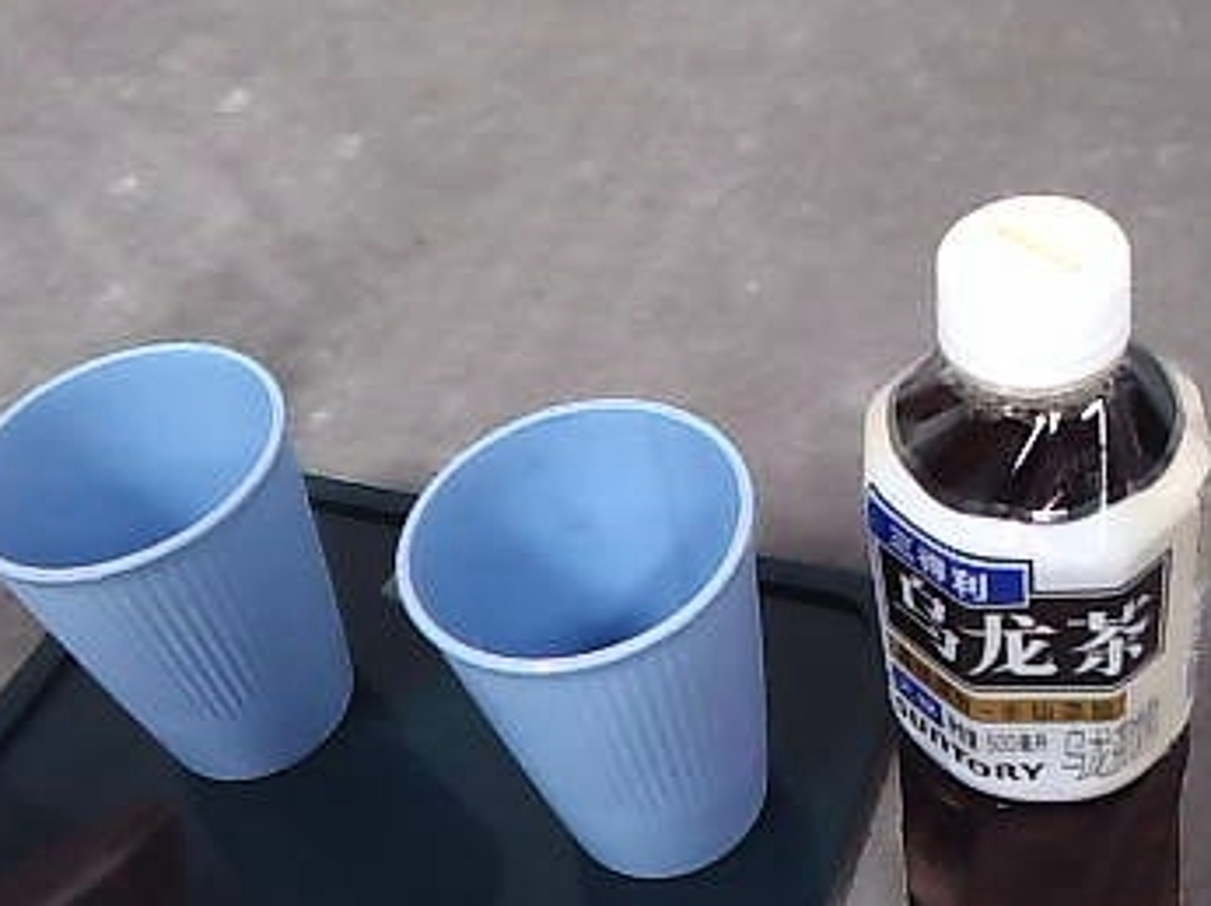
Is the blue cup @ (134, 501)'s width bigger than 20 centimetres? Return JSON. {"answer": false}
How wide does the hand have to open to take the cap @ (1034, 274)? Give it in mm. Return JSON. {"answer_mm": 30}
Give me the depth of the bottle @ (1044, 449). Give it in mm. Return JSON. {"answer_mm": 258}
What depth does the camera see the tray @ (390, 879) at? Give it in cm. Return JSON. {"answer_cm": 42.3}
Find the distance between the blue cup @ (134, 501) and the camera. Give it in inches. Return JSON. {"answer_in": 17.3}
